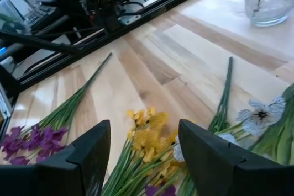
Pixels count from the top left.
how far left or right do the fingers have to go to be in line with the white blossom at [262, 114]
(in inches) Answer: right 3.7
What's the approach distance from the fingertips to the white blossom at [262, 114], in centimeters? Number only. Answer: 3.0
